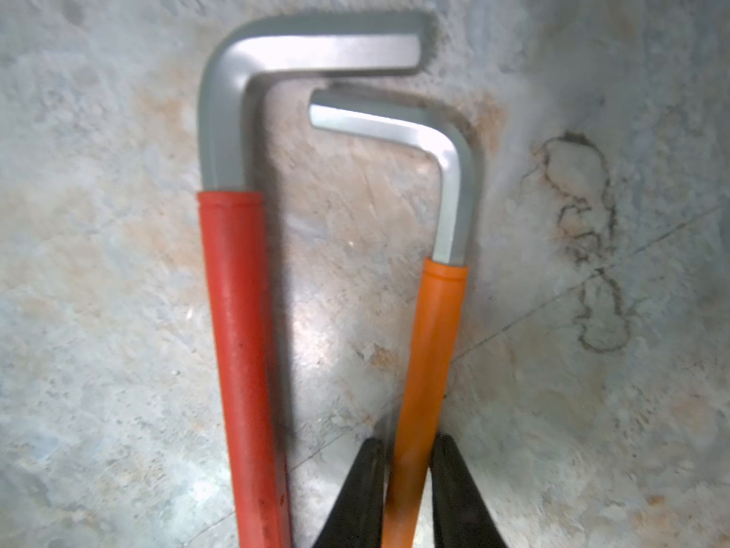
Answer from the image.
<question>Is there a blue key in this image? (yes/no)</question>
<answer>no</answer>
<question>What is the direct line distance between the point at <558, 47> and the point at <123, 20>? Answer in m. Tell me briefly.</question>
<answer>roughly 0.102 m</answer>
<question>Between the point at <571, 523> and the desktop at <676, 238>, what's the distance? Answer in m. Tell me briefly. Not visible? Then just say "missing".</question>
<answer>Straight line: 0.085 m.</answer>
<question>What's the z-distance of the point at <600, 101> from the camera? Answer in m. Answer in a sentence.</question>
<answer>That's 0.070 m.</answer>
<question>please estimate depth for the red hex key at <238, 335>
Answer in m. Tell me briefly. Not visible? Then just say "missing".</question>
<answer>Maybe 0.080 m.</answer>
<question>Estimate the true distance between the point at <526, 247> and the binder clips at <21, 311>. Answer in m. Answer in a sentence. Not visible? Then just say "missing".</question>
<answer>missing</answer>
